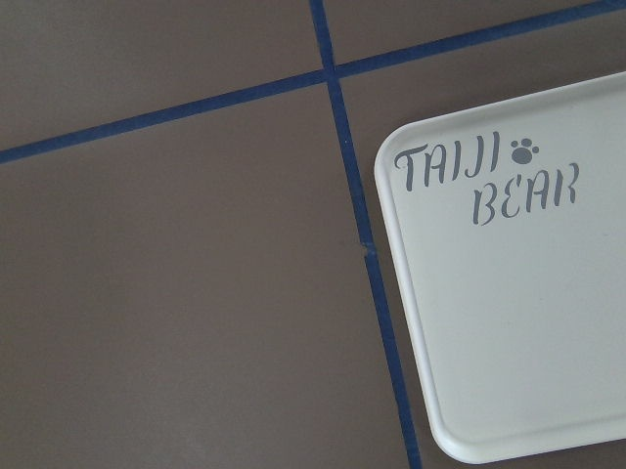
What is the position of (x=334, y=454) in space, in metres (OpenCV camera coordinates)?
(0.017, 0.178, 0.372)

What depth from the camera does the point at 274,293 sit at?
0.363 meters

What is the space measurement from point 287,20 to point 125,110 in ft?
0.473

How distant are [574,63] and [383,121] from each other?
0.466ft

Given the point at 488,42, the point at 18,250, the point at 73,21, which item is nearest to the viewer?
the point at 488,42

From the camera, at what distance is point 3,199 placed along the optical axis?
0.374 meters

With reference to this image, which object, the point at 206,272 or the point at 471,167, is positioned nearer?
the point at 471,167

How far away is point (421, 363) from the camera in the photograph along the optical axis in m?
0.352

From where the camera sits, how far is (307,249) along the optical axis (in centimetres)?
35.8

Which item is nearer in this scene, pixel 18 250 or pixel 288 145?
pixel 288 145

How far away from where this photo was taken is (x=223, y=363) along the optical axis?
0.372 meters

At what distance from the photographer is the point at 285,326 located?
365 millimetres

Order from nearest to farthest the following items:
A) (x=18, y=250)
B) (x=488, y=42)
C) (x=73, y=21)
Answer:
1. (x=488, y=42)
2. (x=73, y=21)
3. (x=18, y=250)

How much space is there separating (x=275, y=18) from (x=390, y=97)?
105mm

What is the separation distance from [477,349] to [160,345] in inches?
10.00

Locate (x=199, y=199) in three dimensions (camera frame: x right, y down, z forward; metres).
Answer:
(-0.091, -0.030, 0.361)

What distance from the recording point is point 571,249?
34.0 centimetres

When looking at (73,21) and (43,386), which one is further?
(43,386)

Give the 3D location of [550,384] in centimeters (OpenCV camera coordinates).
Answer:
(18.3, 11.4, 35.1)

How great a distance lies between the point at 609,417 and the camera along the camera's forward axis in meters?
0.350

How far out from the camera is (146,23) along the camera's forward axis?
350mm

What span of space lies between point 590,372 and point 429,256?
0.152 m

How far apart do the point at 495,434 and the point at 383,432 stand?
0.087 m
